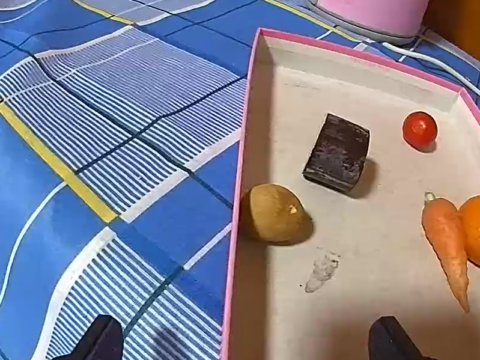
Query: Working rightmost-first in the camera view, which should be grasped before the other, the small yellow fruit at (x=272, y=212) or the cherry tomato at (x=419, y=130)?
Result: The cherry tomato
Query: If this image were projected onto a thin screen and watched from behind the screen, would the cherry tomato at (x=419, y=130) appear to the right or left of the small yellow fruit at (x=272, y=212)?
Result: Left
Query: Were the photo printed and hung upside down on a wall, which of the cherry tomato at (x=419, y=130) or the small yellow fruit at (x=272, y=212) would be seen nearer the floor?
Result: The cherry tomato
